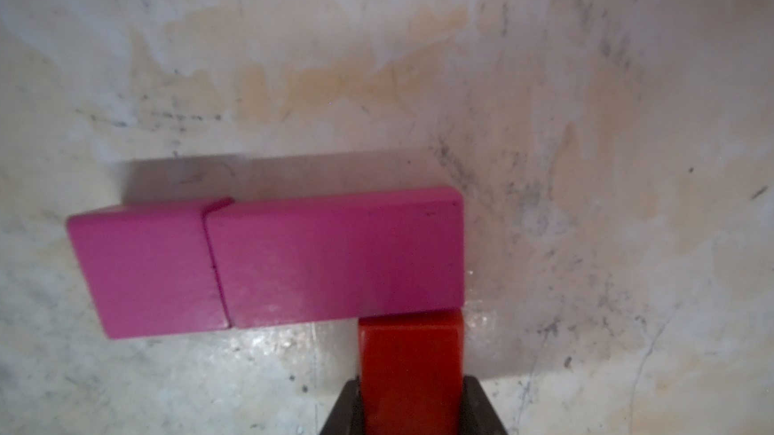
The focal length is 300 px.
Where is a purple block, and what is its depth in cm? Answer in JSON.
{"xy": [357, 255], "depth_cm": 7.5}
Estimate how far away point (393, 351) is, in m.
0.08
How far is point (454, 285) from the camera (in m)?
0.08
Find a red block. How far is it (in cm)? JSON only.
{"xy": [410, 346], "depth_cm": 8.1}
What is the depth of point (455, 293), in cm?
8.0
